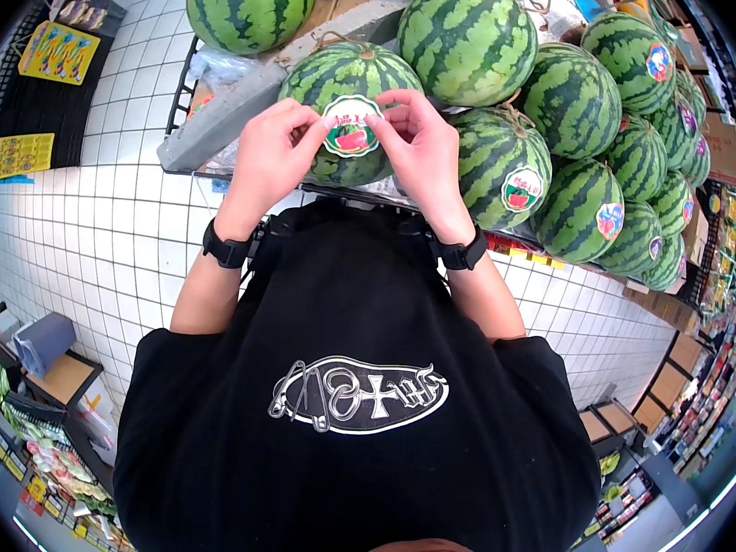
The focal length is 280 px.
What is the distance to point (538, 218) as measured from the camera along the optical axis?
1.493ft

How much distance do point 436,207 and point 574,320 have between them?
227.3 cm

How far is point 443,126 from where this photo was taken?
0.748 feet

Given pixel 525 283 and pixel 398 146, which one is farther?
pixel 525 283

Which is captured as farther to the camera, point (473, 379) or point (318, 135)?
point (318, 135)

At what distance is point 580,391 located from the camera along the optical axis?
2136 millimetres

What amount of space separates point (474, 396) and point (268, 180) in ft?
0.826

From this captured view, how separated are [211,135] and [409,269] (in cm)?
36.4

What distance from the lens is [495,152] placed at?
307mm

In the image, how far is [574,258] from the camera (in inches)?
16.91

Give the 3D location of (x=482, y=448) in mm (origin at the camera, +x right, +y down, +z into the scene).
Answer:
(80, 119, 158)

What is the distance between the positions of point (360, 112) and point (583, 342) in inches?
104.22

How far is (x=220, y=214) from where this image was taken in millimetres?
250

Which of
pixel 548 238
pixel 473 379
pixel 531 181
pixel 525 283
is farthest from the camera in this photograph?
pixel 525 283

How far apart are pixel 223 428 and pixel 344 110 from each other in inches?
11.80

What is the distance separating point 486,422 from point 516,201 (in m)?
0.284

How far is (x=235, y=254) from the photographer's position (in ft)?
0.862

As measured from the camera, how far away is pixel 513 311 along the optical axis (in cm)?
33.6

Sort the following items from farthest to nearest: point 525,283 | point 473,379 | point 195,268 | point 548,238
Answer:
point 525,283, point 548,238, point 195,268, point 473,379

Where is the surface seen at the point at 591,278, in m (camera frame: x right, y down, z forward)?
(1.758, 0.013, 1.718)

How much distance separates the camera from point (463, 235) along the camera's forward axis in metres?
0.275

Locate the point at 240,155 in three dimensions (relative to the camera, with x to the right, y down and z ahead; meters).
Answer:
(-0.122, -0.116, 0.234)
